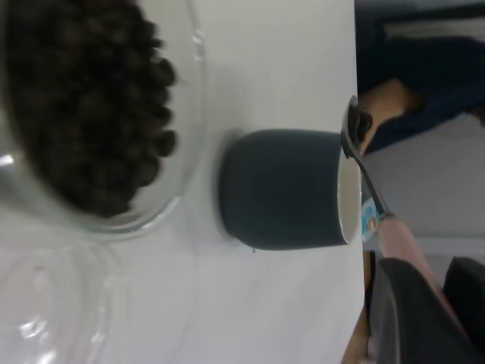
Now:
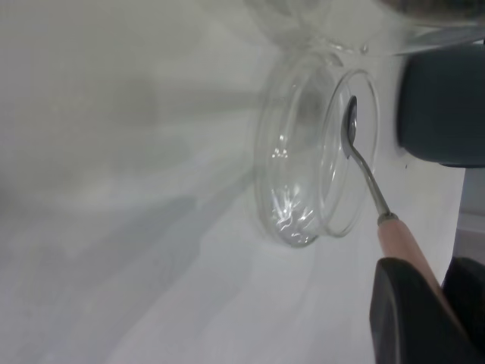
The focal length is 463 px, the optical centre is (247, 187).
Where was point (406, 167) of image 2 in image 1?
[254, 252]
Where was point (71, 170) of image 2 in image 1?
out of view
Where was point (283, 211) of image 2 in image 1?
out of view
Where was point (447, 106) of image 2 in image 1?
[260, 199]
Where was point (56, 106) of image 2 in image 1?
out of view
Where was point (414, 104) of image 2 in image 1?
[231, 198]
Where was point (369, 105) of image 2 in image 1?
[165, 217]
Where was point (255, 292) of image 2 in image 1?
out of view
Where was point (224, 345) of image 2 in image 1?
out of view
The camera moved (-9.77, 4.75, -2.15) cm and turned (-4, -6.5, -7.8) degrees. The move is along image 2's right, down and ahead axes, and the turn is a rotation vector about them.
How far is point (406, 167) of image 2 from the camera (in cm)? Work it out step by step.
Match in image 1: (254, 252)
Lens distortion: small
Corrected for the turn = (254, 252) rotated by (4, 6.5, 7.8) degrees = (300, 224)
Shift in x = 300 - 406 = -106 px
Pixels from centre = 300 - 247 = 53 px
Depth = (focal length * move right - pixels from centre * move ahead) / shift = (463 * (-9.77) - 53 * (-2.15)) / (-106) = (-4523.51 - (-113.95)) / (-106) = -4409.56 / (-106) = 41.6 cm
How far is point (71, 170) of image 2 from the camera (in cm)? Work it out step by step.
Match in image 1: out of view, so can't triangulate
Estimated depth ≈ 11.2 cm
